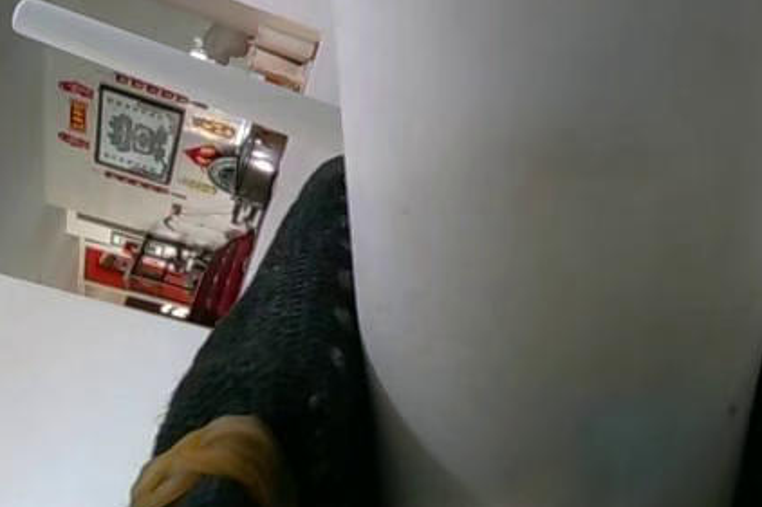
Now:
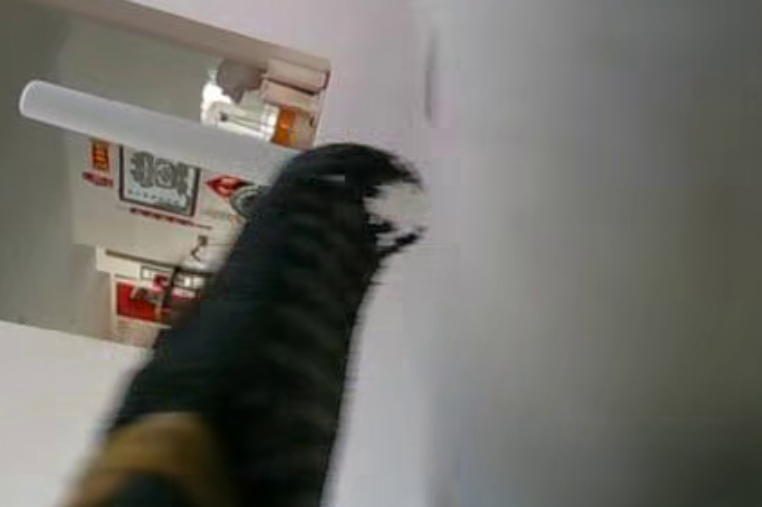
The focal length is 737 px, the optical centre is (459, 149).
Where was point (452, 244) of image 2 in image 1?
moved
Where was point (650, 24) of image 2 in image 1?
out of view
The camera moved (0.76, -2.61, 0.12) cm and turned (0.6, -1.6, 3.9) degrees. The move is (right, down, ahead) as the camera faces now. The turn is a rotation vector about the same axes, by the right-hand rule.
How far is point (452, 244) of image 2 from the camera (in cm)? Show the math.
Same point in image 1: it moved, so can't triangulate
Depth ≈ 5.7 cm
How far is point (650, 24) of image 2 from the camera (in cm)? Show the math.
Same point in image 1: out of view, so can't triangulate
Depth ≈ 4.5 cm
